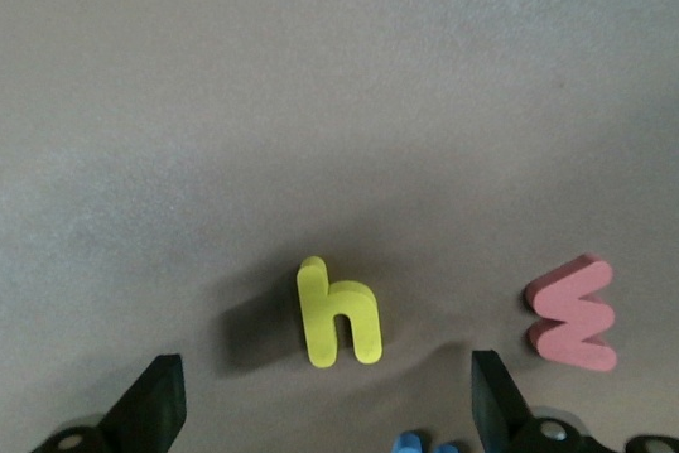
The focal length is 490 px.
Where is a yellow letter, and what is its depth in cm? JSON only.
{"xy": [323, 302], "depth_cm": 15.0}
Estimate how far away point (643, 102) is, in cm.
14.4
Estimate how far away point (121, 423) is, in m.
0.113
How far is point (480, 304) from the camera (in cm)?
15.6
